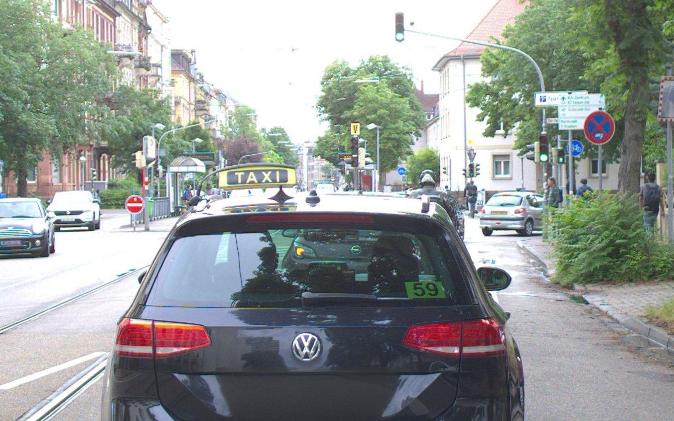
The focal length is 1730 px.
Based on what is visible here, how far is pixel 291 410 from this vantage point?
637 centimetres

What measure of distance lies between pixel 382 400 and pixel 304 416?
1.27ft

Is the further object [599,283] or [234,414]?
[599,283]

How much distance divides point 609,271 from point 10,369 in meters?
15.3

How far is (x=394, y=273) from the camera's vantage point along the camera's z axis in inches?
256

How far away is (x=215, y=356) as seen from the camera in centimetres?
637

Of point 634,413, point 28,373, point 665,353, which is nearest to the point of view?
point 634,413

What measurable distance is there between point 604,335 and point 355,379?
482 inches

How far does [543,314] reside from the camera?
2124 centimetres

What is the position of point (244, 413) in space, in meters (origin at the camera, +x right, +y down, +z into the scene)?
(-0.32, 0.70, 6.03)

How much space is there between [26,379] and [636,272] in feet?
51.8

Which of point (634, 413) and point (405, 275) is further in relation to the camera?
point (634, 413)

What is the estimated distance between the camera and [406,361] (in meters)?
6.40

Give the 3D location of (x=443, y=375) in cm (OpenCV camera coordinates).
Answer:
(40, 62, 650)

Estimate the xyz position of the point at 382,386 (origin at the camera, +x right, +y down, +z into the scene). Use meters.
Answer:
(0.17, 0.65, 6.45)

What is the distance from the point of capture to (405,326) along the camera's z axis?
21.3 feet

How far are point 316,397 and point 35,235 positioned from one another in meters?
35.1

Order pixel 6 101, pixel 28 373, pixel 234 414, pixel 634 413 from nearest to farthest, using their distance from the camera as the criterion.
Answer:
pixel 234 414 < pixel 634 413 < pixel 28 373 < pixel 6 101

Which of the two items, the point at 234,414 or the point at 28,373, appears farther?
the point at 28,373

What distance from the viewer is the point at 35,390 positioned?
42.0ft

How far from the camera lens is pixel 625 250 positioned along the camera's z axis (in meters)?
28.0

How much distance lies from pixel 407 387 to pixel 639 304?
16.8 meters

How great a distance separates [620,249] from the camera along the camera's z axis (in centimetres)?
2765
